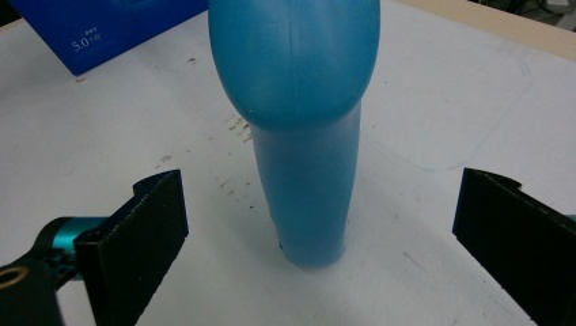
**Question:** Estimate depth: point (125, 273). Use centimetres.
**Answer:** 6.7

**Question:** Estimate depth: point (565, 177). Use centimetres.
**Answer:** 21.6

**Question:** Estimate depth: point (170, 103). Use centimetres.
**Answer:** 30.7

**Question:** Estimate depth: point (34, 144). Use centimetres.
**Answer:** 29.4

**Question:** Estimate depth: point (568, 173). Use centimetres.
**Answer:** 21.8

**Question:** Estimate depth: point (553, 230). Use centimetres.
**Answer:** 6.4

